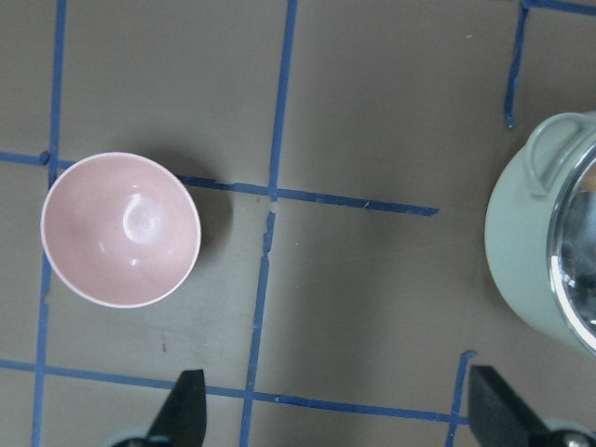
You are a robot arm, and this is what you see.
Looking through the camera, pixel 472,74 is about 47.4 cm away.
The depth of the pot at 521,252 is 42.2 cm.
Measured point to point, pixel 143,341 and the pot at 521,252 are 42.9 cm apart.
